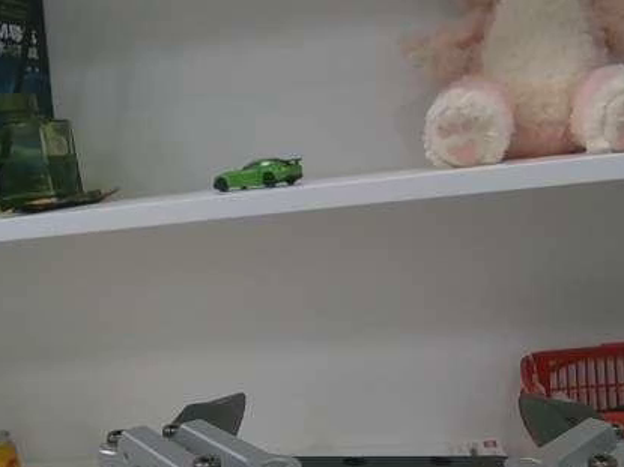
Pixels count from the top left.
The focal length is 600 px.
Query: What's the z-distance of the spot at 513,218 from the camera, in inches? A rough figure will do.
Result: 26 in
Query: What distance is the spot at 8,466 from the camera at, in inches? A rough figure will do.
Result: 27 in
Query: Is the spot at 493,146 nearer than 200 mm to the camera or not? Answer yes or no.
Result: No
